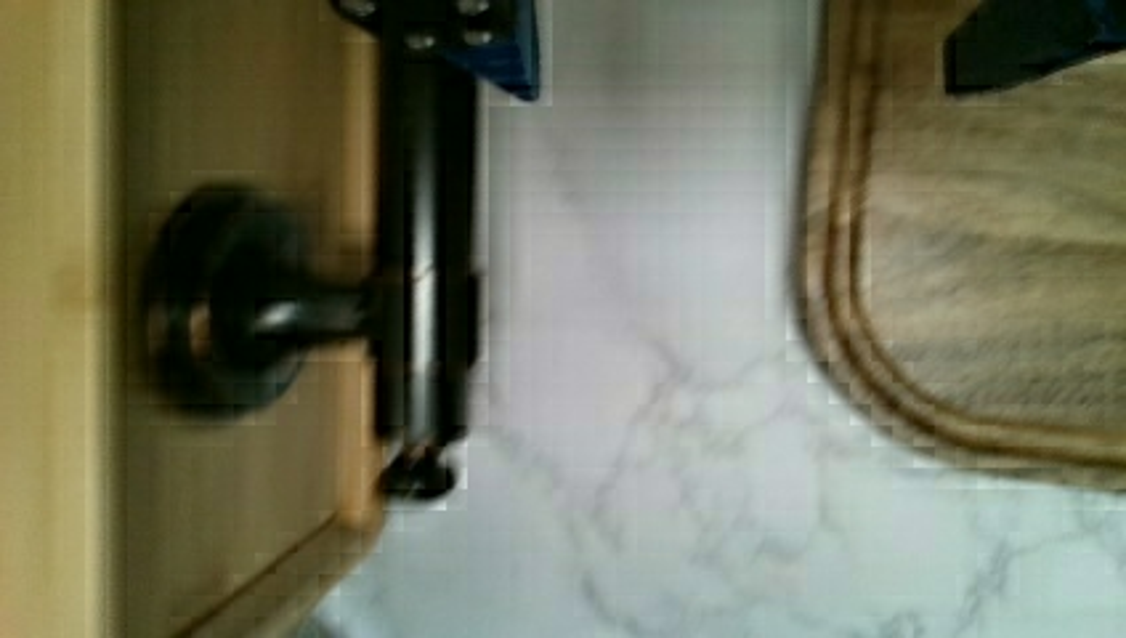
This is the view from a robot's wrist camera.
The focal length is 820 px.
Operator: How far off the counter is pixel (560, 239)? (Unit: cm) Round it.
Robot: 0 cm.
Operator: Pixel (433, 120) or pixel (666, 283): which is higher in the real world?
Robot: Pixel (433, 120).
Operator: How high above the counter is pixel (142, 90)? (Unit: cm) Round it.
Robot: 11 cm.
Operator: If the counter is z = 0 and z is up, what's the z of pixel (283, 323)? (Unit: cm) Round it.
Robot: 9 cm.
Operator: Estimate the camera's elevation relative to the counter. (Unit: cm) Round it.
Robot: 25 cm.
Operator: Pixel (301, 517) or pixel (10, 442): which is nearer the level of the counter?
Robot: Pixel (301, 517).
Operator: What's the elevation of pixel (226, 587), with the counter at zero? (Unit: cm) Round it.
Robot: 8 cm.
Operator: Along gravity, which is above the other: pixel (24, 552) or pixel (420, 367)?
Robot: Pixel (24, 552).
